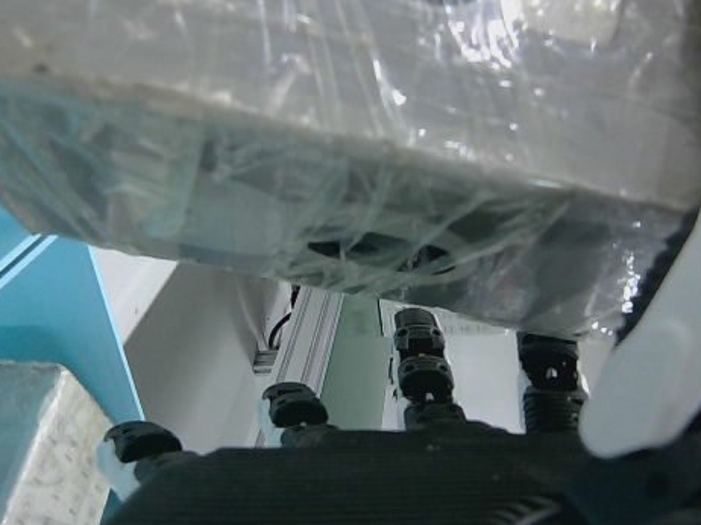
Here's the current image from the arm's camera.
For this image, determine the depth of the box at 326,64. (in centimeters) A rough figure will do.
11 cm
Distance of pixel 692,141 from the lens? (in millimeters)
117 mm
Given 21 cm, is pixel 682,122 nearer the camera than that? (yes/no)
yes
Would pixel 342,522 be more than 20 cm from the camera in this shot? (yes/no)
no
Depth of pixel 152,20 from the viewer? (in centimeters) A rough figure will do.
11 cm
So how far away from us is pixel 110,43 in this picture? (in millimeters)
104 mm
